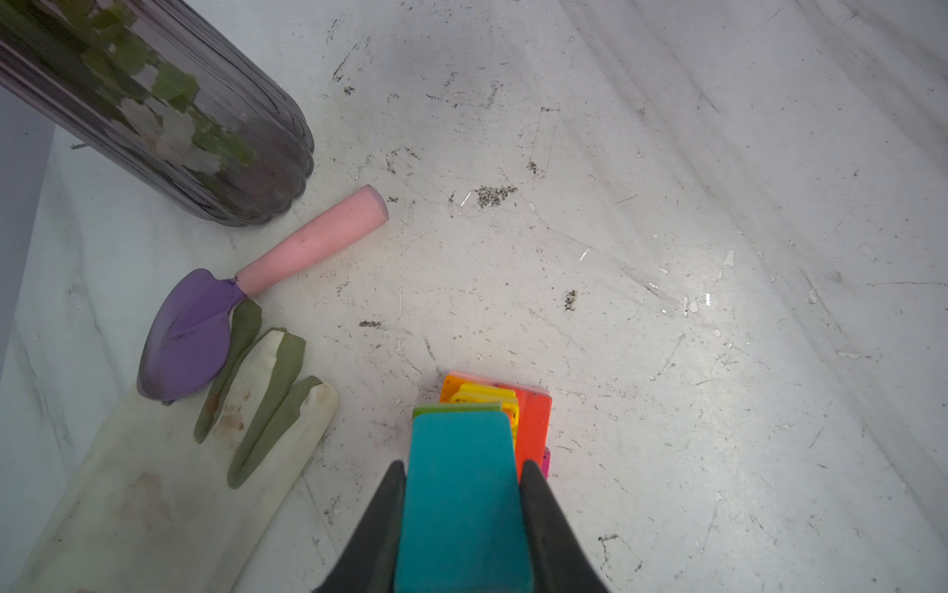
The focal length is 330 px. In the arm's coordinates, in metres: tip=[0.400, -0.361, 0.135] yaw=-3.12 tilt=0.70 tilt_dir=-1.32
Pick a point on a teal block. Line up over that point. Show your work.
Teal block: at (452, 485)
Where the gripper would land: (462, 485)
Gap right in the picture ≈ 0.000 m
Gap up in the picture ≈ 0.004 m
Picture right, in the arm's axes = (cos(yaw), sin(yaw)) = (cos(-3.12), sin(-3.12)) = (-1.000, -0.022)
Picture up, in the arm's axes = (-sin(yaw), cos(yaw)) = (0.022, -1.000)
Move = gap right × picture right + gap up × picture up = 0.000 × (-1.000, -0.022) + 0.004 × (0.022, -1.000) = (0.000, -0.004) m
Goal = tip + move = (0.400, -0.361) + (0.000, -0.004) = (0.400, -0.365) m
Distance to move = √(0.000² + (-0.004)²) = 0.004 m
Lined up already (within 0.02 m)? 0.004 < 0.02, so yes
